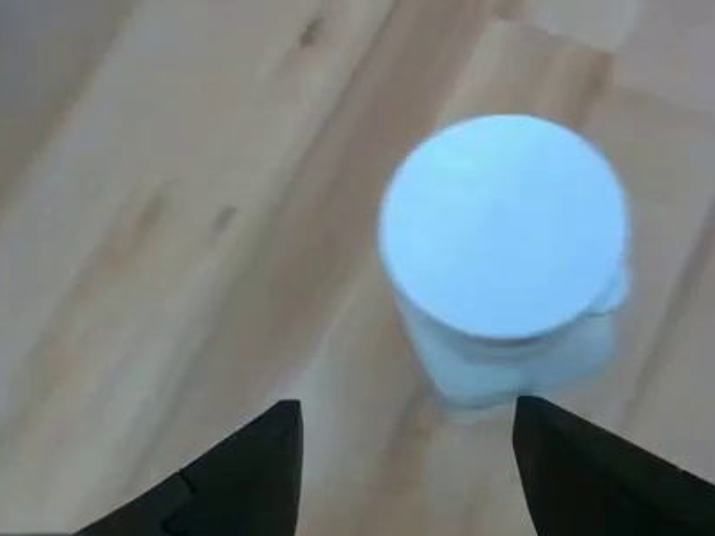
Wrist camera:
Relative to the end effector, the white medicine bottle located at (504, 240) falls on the right.
